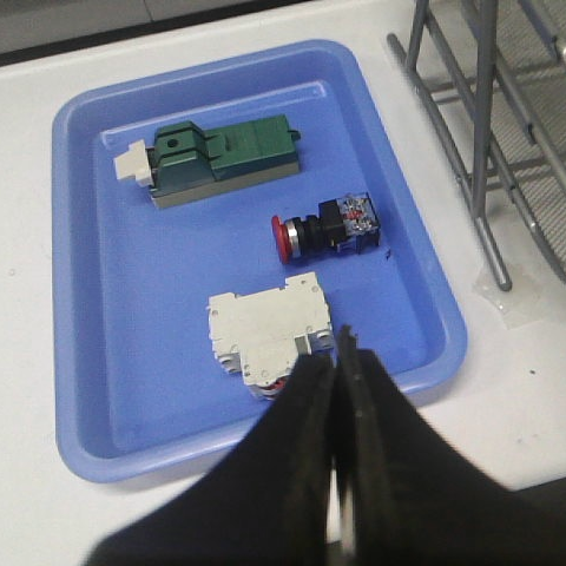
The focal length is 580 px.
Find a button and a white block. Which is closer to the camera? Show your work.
Button: pixel (323, 226), depth ≈ 41.0 cm
White block: pixel (270, 336), depth ≈ 37.1 cm
Depths: 37.1 < 41.0
Answer: white block
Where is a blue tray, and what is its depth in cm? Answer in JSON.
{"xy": [110, 414], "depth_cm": 38.5}
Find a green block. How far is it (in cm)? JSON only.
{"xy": [222, 158], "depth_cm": 44.8}
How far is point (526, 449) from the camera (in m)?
0.35
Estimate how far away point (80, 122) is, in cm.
50.1
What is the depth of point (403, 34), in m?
0.56
